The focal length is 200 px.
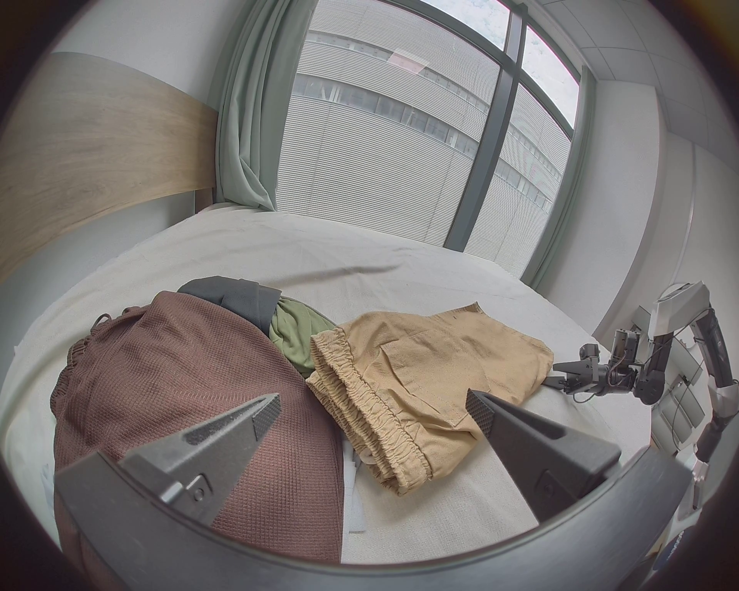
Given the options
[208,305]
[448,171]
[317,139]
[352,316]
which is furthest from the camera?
[448,171]

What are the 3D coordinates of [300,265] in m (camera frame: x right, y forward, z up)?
(-0.159, 0.443, 0.072)

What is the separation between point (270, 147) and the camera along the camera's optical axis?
2.475 ft

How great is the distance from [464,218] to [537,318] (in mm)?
939

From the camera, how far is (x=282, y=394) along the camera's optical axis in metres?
0.166

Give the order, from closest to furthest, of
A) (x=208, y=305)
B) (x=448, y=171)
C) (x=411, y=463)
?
(x=411, y=463)
(x=208, y=305)
(x=448, y=171)

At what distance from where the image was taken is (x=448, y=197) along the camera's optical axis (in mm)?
1239

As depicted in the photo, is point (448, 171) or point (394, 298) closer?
point (394, 298)

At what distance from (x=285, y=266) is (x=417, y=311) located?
0.305 meters

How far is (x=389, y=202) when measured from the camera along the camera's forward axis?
114.5cm

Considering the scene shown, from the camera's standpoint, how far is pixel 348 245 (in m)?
0.687

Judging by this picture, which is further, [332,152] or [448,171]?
[448,171]

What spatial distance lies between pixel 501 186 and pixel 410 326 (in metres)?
1.546

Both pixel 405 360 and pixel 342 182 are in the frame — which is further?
pixel 342 182

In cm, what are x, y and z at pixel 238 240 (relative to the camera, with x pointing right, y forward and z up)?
(-36.6, 48.1, 15.6)

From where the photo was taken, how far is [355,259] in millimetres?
581

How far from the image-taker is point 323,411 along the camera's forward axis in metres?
0.177

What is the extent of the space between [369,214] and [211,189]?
883 millimetres

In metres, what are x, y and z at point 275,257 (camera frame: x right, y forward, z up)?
(-0.225, 0.446, 0.093)

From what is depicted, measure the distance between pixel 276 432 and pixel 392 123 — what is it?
1.351 metres

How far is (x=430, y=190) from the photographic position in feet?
3.851

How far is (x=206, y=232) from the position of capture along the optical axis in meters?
0.462

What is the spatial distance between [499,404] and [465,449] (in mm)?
130
